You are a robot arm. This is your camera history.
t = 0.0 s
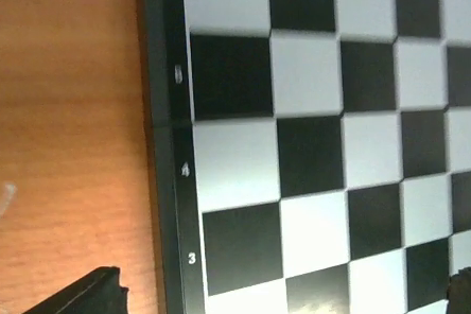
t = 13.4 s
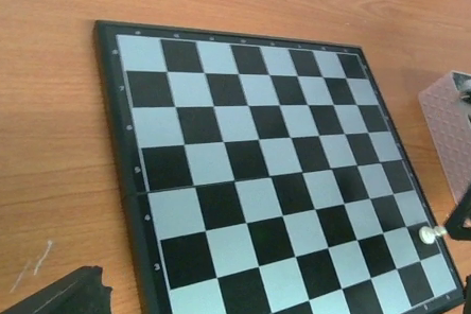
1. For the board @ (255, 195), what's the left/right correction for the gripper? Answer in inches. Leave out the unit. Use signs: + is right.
-0.9
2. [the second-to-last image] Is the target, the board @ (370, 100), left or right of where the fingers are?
right
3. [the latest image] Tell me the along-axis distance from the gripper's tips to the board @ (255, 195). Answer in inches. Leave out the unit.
7.7
